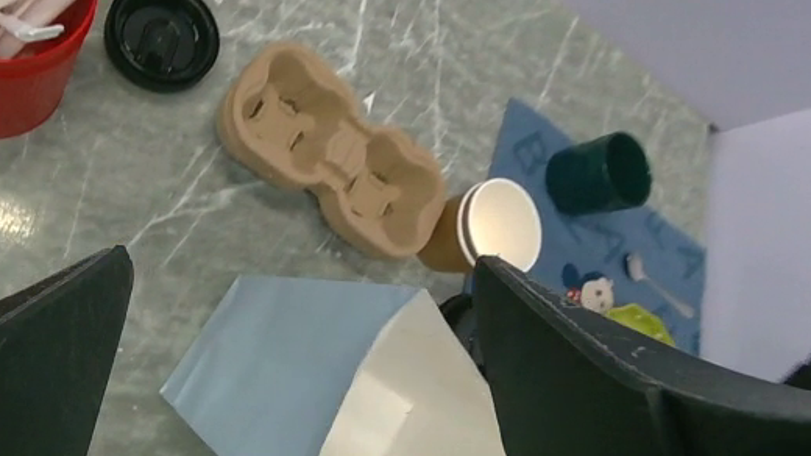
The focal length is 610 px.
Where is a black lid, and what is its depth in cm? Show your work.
Position in the image: (161, 30)
Edges: (105, 35), (217, 35)
Size in pixels = 217 − 105 = 112 px
Actual size ≈ 9.0 cm
Depth = focal length × actual size / size in pixels = 610 × 9.0 / 112 = 49.0 cm
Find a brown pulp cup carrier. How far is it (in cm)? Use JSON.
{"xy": [292, 124], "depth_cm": 53.9}
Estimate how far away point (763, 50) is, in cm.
80.7
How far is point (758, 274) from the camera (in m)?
0.853
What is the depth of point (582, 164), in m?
0.692
